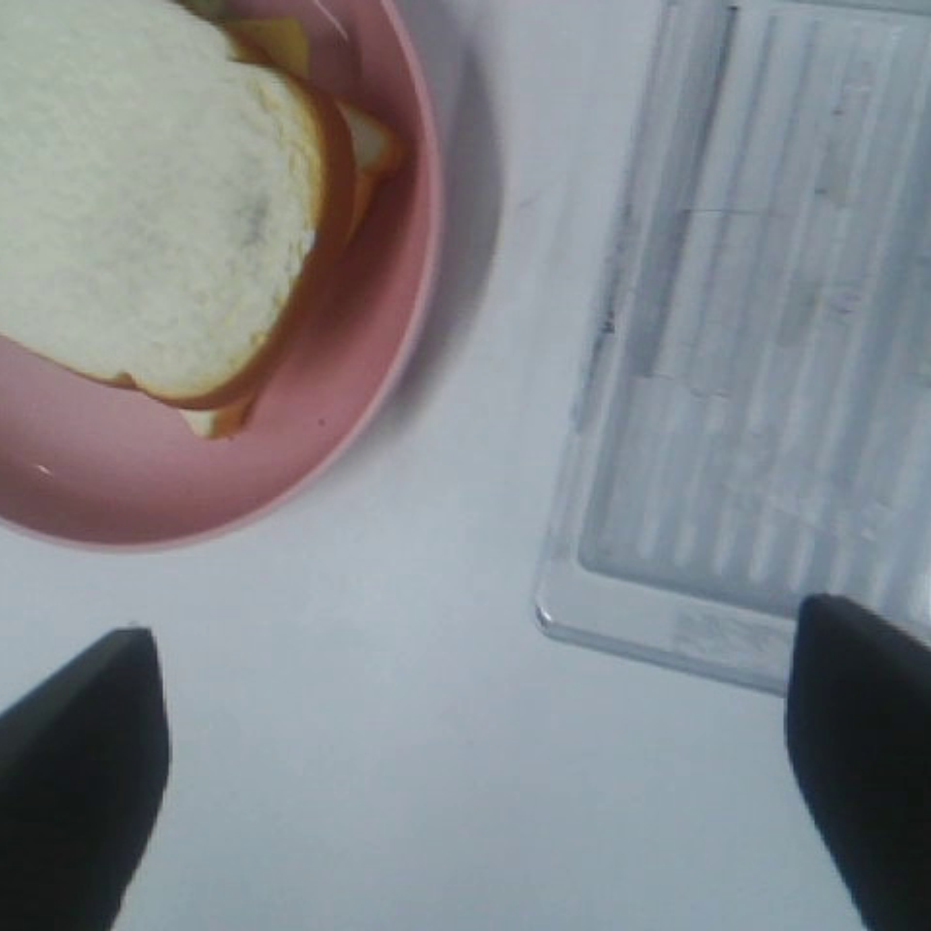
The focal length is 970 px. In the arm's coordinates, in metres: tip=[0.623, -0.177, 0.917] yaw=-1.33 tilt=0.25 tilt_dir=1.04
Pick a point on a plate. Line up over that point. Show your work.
Plate: pixel (76, 460)
Spot straight below the gripper: (552, 422)
Offset right in the image ≈ -0.156 m
Offset up in the image ≈ -0.017 m
Image right, in the arm's axes = (cos(yaw), sin(yaw)) = (cos(-1.33), sin(-1.33)) = (0.238, -0.971)
Image up, in the arm's axes = (-sin(yaw), cos(yaw)) = (0.971, 0.238)
Move = offset right · image right + offset up · image up = -0.156 · (0.238, -0.971) + (-0.017) · (0.971, 0.238) = (-0.054, 0.147) m
Target = tip + move = (0.623, -0.177) + (-0.054, 0.147) = (0.569, -0.030) m
Distance to move = √((-0.054)² + 0.147²) = 0.157 m
Lined up before the move (within 0.02 m)? 0.157 ≥ 0.02, so no
